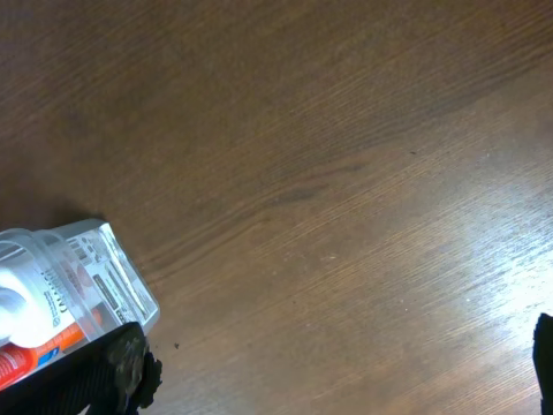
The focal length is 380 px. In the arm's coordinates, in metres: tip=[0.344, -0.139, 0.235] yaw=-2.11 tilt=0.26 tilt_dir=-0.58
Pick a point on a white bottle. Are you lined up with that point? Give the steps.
White bottle: pixel (20, 312)
Going straight down, the gripper lands at: (322, 200)
Error right in the picture: about -0.198 m
Error up in the picture: about -0.062 m
Picture right, in the arm's axes = (cos(yaw), sin(yaw)) = (cos(-2.11), sin(-2.11)) = (-0.513, -0.858)
Picture up, in the arm's axes = (-sin(yaw), cos(yaw)) = (0.858, -0.513)
Move = error right * picture right + error up * picture up = -0.198 * (-0.513, -0.858) + (-0.062) * (0.858, -0.513) = (0.048, 0.202) m
Goal = tip + move = (0.344, -0.139) + (0.048, 0.202) = (0.392, 0.063) m
Distance to move = sqrt(0.048^2 + 0.202^2) = 0.208 m
Lined up (within 0.02 m)? 0.208 >= 0.02, so no
